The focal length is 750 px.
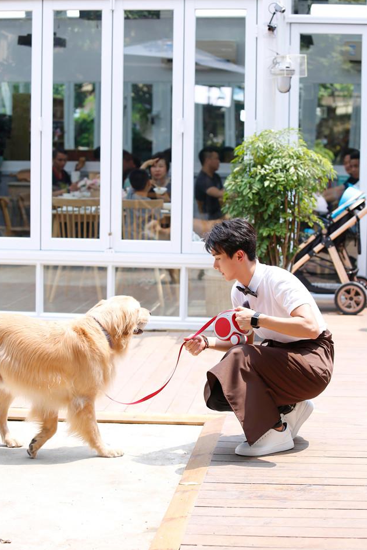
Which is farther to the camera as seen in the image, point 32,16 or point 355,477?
point 32,16

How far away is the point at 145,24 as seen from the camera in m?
6.94

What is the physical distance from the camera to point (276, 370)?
3.47m

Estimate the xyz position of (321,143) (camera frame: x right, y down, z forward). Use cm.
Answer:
(188, -179, 1020)

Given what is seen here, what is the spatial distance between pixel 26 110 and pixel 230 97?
6.64 ft

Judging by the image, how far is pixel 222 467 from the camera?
3411mm

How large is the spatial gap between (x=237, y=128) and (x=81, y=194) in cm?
163

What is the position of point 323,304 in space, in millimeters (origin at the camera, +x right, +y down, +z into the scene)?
(1522, 316, 8159)

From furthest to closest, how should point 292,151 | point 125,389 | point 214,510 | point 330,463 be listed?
point 292,151, point 125,389, point 330,463, point 214,510

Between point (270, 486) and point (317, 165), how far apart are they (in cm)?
388

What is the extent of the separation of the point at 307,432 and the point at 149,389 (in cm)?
142

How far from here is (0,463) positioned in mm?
3840

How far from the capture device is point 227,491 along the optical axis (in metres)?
3.11

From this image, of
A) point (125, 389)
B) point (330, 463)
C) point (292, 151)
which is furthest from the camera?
point (292, 151)

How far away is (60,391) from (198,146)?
384cm

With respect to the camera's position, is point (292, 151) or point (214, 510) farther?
point (292, 151)

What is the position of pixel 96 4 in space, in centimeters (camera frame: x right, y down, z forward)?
(-80, -250, 693)

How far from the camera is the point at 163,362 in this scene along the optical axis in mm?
5777

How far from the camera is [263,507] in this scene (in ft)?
9.61

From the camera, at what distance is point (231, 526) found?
276 centimetres

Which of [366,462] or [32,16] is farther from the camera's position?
[32,16]

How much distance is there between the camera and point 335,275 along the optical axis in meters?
8.07

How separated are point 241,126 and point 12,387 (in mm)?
4110
